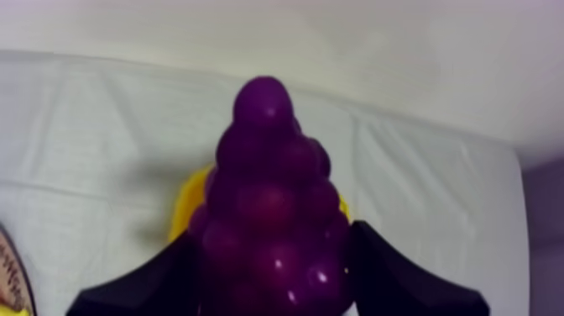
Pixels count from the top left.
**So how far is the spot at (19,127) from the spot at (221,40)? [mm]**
307

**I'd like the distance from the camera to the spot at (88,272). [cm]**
31.9

